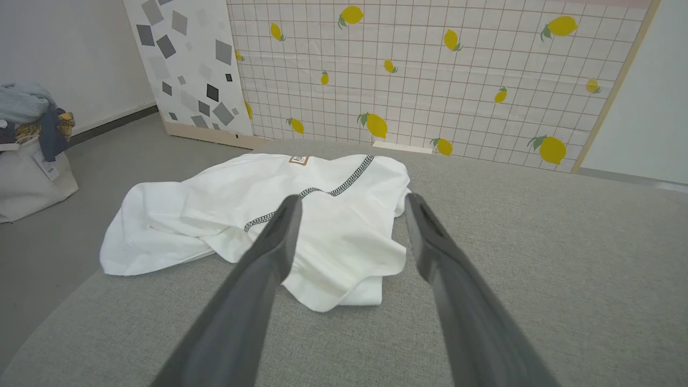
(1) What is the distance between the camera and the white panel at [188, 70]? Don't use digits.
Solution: One hundred eleven centimetres
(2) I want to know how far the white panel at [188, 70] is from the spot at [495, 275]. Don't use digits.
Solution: One hundred thirty-two centimetres
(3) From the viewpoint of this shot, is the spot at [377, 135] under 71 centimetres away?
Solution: No
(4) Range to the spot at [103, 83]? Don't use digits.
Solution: One hundred thirty-eight centimetres
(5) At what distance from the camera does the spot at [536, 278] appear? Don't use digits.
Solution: Twenty-four centimetres
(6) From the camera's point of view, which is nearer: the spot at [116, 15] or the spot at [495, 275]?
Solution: The spot at [495, 275]
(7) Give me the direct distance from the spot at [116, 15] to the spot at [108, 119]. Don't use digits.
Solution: Fifty-six centimetres
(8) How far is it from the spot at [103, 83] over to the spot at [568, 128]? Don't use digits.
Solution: Two hundred fourteen centimetres
